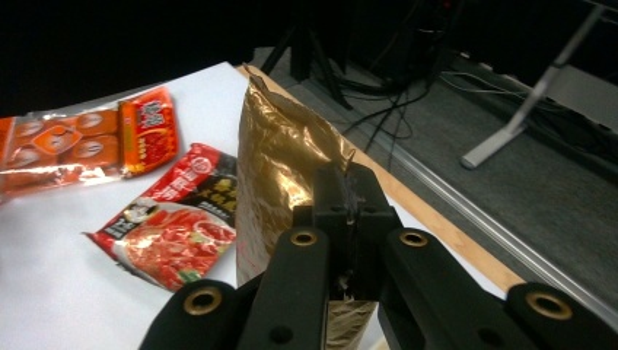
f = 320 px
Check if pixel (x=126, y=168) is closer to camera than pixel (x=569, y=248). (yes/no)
Yes.

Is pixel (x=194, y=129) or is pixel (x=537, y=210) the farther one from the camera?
pixel (x=537, y=210)

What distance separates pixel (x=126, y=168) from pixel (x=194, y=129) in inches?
5.0

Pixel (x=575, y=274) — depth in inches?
44.6

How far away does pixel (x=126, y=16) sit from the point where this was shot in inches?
38.9

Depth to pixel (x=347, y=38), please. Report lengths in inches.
58.4

